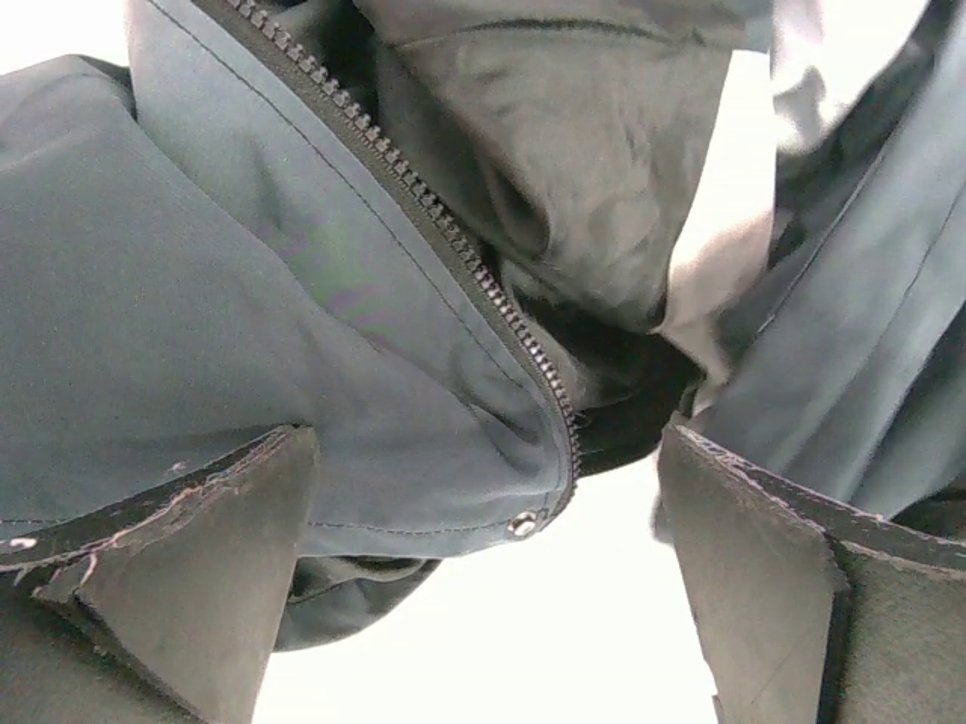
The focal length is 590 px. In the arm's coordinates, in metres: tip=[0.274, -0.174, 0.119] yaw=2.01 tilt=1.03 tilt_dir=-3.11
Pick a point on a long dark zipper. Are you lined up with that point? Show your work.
Long dark zipper: at (501, 317)
Where the gripper would land if it went straight down: (441, 433)
Offset right in the image ≈ 0.009 m
Offset up in the image ≈ 0.032 m
Image right, in the arm's axes = (cos(yaw), sin(yaw)) = (cos(2.01), sin(2.01)) = (-0.425, 0.905)
Image up, in the arm's axes = (-sin(yaw), cos(yaw)) = (-0.905, -0.425)
Move = offset right × image right + offset up × image up = 0.009 × (-0.425, 0.905) + 0.032 × (-0.905, -0.425) = (-0.033, -0.005) m
Target = tip + move = (0.274, -0.174) + (-0.033, -0.005) = (0.241, -0.179) m
Length of the move = √((-0.033)² + (-0.005)²) = 0.033 m
Lined up (within 0.02 m)? 0.033 ≥ 0.02, so no
